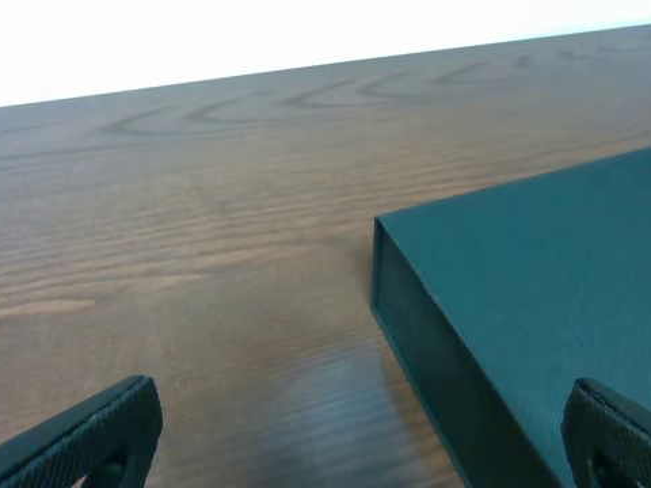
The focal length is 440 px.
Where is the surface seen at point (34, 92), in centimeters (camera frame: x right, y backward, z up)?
(-33.9, -53.7, 17.7)

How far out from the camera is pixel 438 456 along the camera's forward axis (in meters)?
0.22

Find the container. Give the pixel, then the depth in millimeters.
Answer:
[600,298], 188 millimeters

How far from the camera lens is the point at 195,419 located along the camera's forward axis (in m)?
0.24

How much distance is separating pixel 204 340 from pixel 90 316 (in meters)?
0.08

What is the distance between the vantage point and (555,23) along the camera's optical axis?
0.68 meters

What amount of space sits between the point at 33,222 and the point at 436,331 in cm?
33.9

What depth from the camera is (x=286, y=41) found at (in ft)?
1.91

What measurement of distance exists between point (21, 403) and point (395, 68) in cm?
53.9

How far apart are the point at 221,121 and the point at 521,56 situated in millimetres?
442

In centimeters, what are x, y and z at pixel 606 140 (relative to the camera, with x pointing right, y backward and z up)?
(29.9, -44.4, 11.0)

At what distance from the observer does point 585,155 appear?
1.395 ft

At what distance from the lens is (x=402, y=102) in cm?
51.6

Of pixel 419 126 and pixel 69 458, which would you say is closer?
pixel 69 458

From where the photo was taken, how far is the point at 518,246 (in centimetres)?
21.5

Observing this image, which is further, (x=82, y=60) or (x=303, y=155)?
(x=82, y=60)

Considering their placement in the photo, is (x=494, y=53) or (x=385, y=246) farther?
(x=494, y=53)

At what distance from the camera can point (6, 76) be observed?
52.0 centimetres
